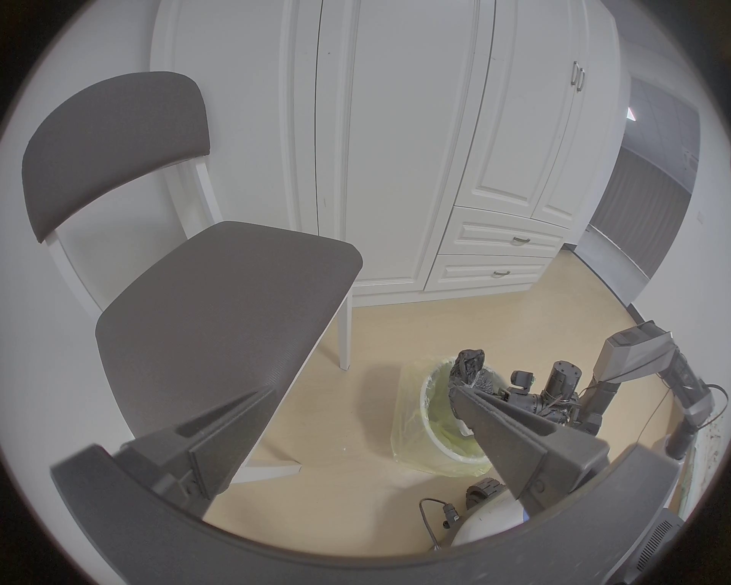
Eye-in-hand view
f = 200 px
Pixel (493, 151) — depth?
About 42.2 centimeters.
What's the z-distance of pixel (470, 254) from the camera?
About 69.2 centimeters.
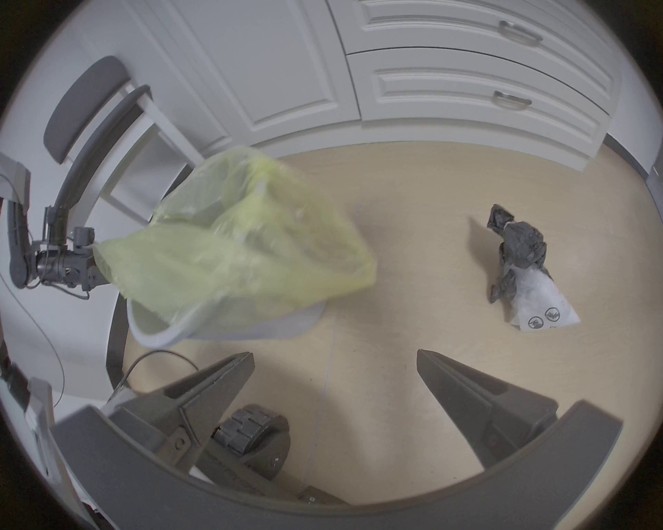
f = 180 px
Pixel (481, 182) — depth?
About 32.4 centimeters.
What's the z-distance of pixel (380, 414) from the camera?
About 22.0 centimeters.
